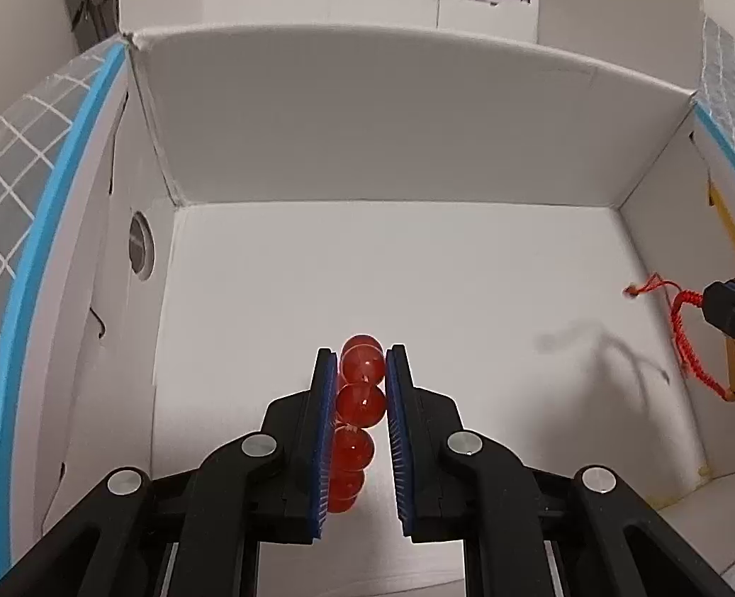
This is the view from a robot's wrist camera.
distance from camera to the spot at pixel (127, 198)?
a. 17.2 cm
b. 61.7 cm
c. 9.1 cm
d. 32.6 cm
a. 17.2 cm
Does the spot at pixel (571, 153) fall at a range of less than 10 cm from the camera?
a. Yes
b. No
b. No
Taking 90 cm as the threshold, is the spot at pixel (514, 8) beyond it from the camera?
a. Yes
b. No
b. No
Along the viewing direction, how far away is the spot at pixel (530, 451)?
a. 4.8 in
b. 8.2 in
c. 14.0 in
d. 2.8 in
b. 8.2 in
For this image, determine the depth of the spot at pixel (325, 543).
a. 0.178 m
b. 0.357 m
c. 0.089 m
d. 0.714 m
a. 0.178 m
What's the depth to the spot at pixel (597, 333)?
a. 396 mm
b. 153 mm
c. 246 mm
c. 246 mm
